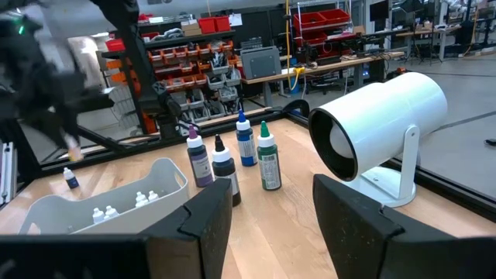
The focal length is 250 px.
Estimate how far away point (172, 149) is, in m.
0.690
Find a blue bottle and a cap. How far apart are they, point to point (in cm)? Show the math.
Blue bottle: pixel (243, 129), depth ≈ 50.5 cm
Cap: pixel (266, 138), depth ≈ 40.9 cm
Offset across the image ≈ 4.3 cm
Depth offset = 50.5 - 40.9 = 9.6 cm
Straight-line distance = sqrt(offset across the image^2 + depth offset^2) = sqrt(4.3^2 + 9.6^2) = 10.5 cm
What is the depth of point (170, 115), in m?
0.702
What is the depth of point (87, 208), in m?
0.398
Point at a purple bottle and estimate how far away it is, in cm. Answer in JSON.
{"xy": [197, 150], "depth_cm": 45.8}
